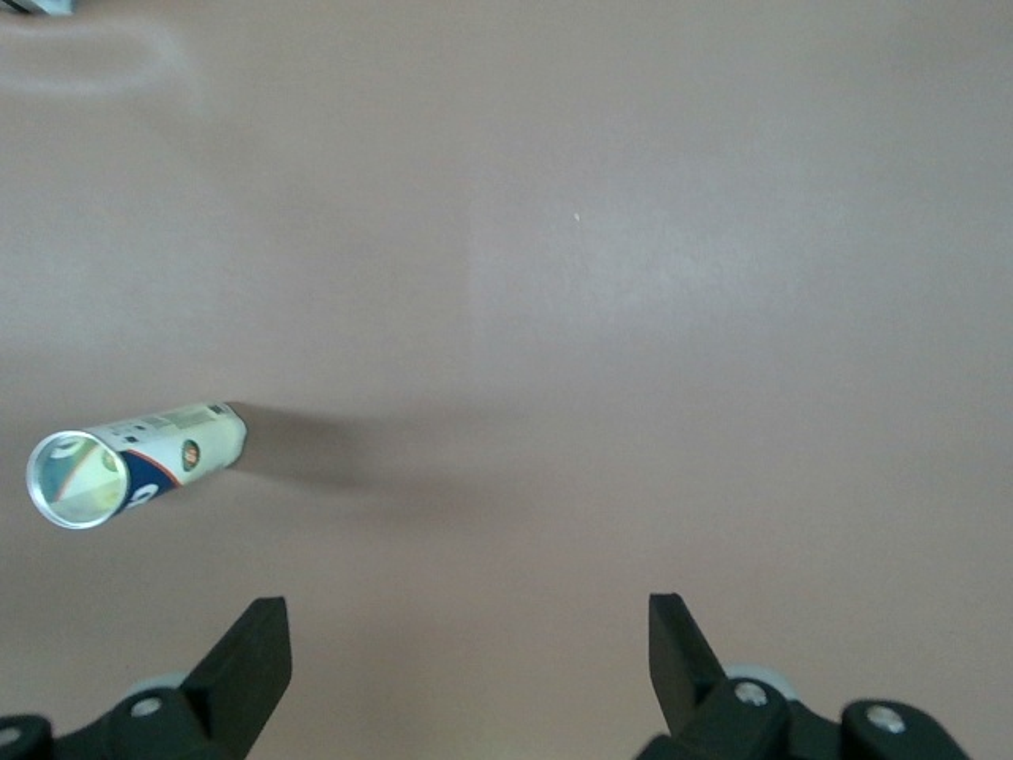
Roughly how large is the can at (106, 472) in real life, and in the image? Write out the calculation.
Real span ≈ 19.1 cm
Edges: (29, 489), (243, 445)
Span in pixels = sqrt((243 - 29)^2 + (489 - 445)^2) = 218 px
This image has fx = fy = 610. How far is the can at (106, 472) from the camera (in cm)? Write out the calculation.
Distance from the camera = focal length * real span / span in pixels = 610 * 19.1 / 218 = 53.4 cm
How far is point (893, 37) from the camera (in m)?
0.589
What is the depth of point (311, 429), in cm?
65.8
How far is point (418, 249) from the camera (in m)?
0.634
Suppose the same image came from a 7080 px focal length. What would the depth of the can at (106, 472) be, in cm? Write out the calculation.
Distance from the camera = focal length * real span / span in pixels = 7080 * 19.1 / 218 = 620.3 cm
